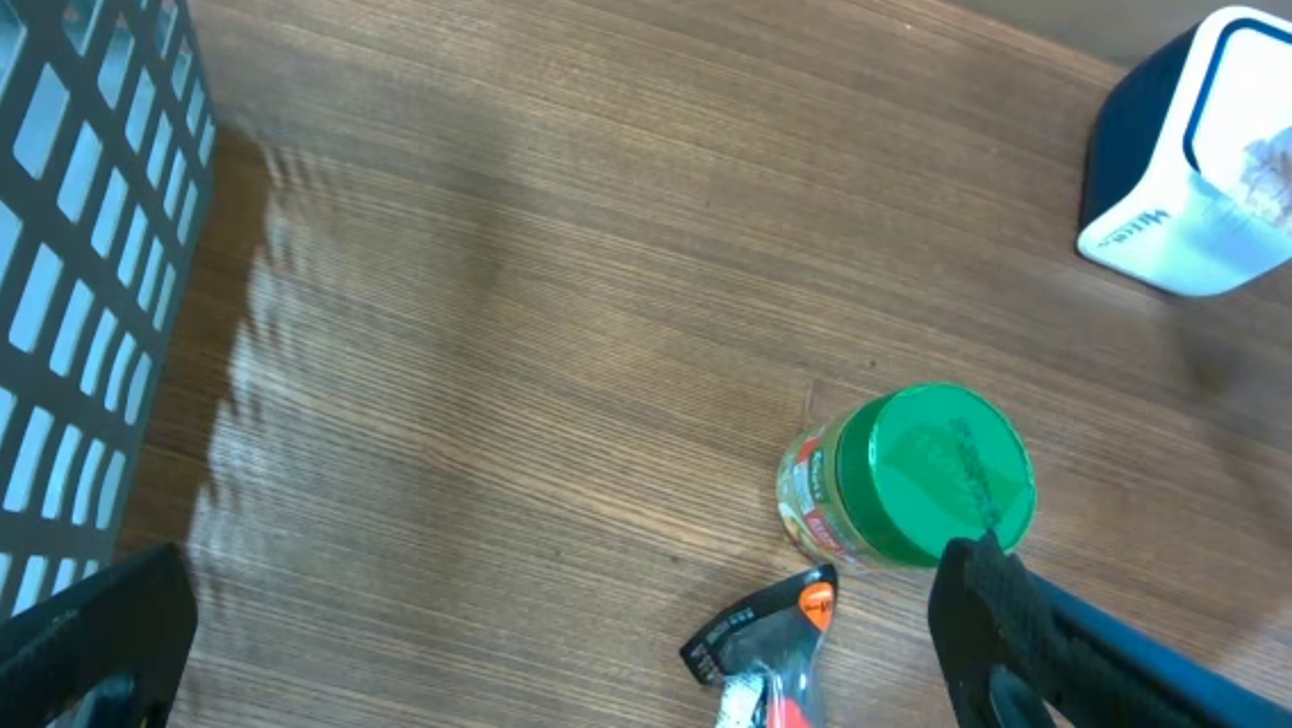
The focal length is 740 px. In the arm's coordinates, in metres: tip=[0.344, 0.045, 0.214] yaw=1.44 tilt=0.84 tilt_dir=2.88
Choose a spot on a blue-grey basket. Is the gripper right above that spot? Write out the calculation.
Blue-grey basket: at (26, 121)
Spot straight below the gripper: (484, 603)
Error right in the image ≈ -0.118 m
Error up in the image ≈ 0.100 m
Image right, in the arm's axes = (cos(yaw), sin(yaw)) = (cos(1.44), sin(1.44)) = (0.130, 0.991)
Image up, in the arm's axes = (-sin(yaw), cos(yaw)) = (-0.991, 0.130)
Move = error right · image right + error up · image up = -0.118 · (0.130, 0.991) + 0.100 · (-0.991, 0.130) = (-0.114, -0.104) m
New position = tip + move = (0.344, 0.045) + (-0.114, -0.104) = (0.230, -0.059) m
Distance to move = √((-0.114)² + (-0.104)²) = 0.154 m
Lined up (within 0.02 m)? 0.154 ≥ 0.02, so no
